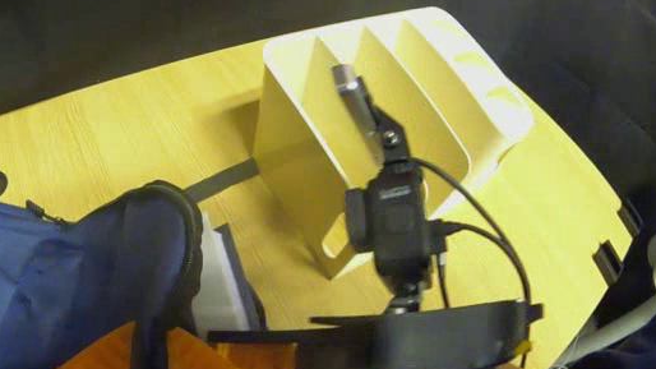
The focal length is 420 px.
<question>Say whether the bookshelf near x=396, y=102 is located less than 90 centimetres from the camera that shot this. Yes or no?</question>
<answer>Yes.</answer>
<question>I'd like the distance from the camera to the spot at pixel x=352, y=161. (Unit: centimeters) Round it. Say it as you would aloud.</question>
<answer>Fifty-four centimetres.</answer>
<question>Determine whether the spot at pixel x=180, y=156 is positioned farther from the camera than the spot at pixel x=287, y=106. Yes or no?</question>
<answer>Yes.</answer>
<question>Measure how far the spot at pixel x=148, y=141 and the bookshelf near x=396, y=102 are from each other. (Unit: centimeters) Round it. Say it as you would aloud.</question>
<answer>Thirty-six centimetres.</answer>
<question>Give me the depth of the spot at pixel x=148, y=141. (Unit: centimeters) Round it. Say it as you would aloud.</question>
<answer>Fifty-four centimetres.</answer>
